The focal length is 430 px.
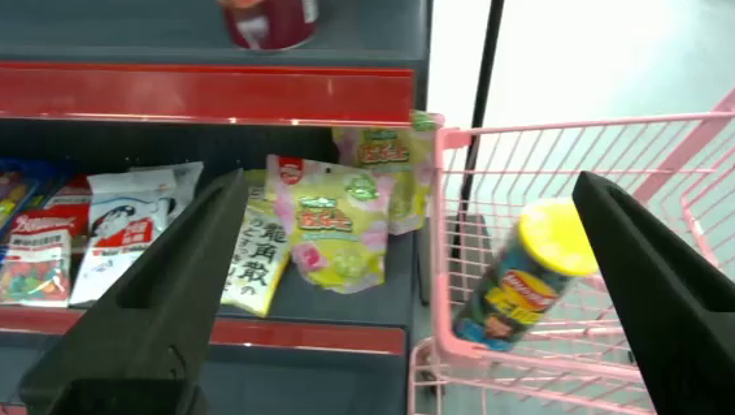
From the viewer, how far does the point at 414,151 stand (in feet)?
2.054

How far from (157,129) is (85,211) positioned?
17.8cm

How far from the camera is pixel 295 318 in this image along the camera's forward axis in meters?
0.620

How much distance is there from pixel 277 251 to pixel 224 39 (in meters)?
0.407

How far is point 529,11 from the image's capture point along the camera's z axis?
219.1 centimetres

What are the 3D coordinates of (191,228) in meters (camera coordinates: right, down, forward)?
(-0.041, 0.005, 0.099)

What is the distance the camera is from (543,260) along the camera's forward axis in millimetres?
311

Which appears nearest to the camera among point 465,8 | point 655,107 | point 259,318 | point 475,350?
point 475,350

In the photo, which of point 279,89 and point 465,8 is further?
point 465,8

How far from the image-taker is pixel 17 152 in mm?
816

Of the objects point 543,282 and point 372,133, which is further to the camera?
point 372,133

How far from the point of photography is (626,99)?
174.9cm

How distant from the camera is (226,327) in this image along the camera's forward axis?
627mm

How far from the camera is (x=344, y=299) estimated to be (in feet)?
2.074

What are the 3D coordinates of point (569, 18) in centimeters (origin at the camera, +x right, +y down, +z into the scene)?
(104.0, -97.1, 215.2)

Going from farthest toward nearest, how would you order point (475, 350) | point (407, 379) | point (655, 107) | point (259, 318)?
point (655, 107) → point (407, 379) → point (259, 318) → point (475, 350)

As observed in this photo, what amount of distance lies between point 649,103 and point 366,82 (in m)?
1.890

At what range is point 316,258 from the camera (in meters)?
0.605

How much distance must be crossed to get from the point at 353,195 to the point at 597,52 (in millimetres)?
1961

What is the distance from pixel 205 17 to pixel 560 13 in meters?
2.330

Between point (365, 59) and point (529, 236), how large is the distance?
6.98 inches

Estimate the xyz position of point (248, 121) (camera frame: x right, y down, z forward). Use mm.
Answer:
(-86, -62, 307)

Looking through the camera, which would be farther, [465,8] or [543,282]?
[465,8]
